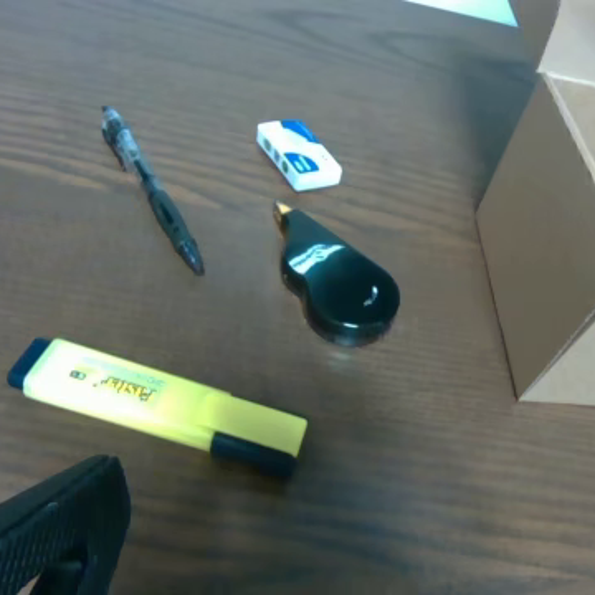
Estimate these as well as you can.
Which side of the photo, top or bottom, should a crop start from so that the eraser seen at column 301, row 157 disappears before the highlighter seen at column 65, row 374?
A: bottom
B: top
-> B
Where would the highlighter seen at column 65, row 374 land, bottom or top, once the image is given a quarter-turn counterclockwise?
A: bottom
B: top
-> A
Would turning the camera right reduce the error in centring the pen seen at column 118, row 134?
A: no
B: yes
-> A
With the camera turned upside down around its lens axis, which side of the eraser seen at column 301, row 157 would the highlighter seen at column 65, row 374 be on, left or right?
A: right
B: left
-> A
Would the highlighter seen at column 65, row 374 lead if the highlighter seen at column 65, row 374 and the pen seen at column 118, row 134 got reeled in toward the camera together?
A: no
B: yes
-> B
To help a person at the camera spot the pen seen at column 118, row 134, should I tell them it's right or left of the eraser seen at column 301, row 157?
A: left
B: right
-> A
